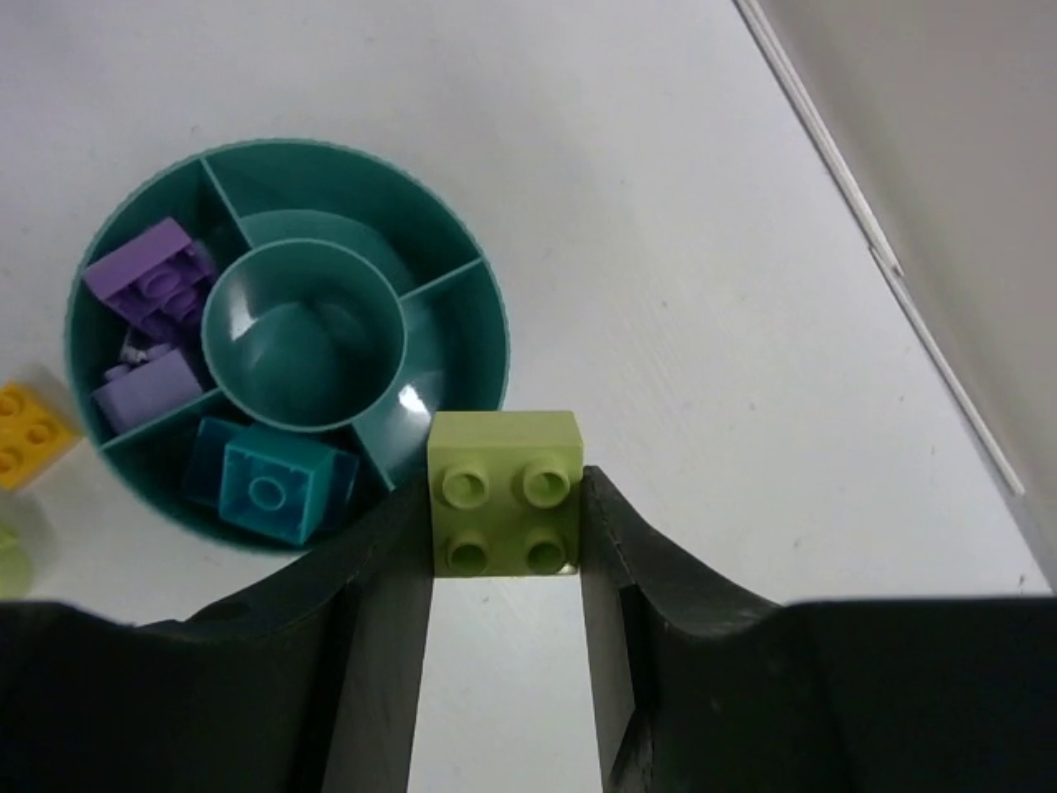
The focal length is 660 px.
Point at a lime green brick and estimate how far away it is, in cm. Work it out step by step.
Pixel: (504, 470)
Endpoints: (505, 412), (505, 575)
Size in the image = 575 − 412 = 163 px
Real size ≈ 3.5 cm
Depth = focal length × real size ÷ size in the image = 660 × 3.5 ÷ 163 = 14.2 cm
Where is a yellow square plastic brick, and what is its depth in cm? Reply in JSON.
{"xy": [35, 436], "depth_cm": 26.3}
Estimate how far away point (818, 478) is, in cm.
42.1
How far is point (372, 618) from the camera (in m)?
0.086
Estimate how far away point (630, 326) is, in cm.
38.0
